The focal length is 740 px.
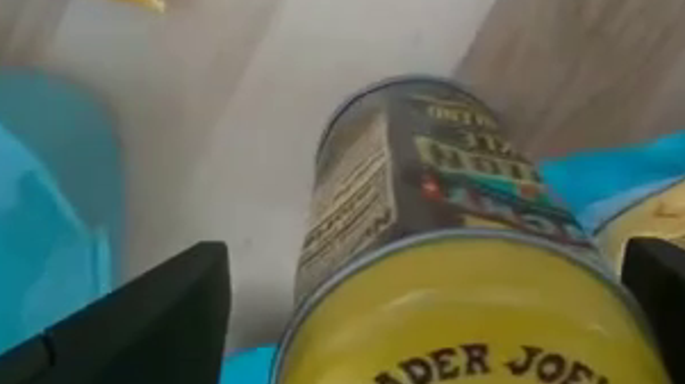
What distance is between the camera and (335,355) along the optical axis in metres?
0.078

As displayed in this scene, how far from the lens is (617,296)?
81mm

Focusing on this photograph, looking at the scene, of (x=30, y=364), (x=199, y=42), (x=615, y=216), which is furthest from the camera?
(x=199, y=42)

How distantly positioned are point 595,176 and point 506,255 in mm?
78

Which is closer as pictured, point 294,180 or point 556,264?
point 556,264

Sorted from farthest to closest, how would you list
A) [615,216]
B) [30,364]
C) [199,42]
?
[199,42], [615,216], [30,364]

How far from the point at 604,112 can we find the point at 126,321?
134mm

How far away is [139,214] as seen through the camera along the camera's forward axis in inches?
7.31

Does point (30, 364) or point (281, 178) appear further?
point (281, 178)

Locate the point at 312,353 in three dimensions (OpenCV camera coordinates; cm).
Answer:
(-0.3, 1.7, 8.0)

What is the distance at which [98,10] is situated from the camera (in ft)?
0.555

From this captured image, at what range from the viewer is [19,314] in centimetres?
19.6

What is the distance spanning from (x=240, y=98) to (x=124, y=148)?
0.102 ft

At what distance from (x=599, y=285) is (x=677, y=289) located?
17 mm

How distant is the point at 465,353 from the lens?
0.076 meters

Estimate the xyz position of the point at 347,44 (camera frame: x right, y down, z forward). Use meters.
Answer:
(0.001, -0.035, 0.171)

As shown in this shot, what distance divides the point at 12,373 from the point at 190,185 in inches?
4.60

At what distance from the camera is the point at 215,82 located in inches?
6.88

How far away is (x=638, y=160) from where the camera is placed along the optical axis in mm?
146

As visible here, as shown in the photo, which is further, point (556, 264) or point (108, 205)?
point (108, 205)

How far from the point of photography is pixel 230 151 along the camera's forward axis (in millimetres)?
180

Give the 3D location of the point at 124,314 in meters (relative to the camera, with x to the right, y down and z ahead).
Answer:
(-0.023, 0.013, 0.080)

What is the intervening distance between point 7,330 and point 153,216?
5.1 centimetres
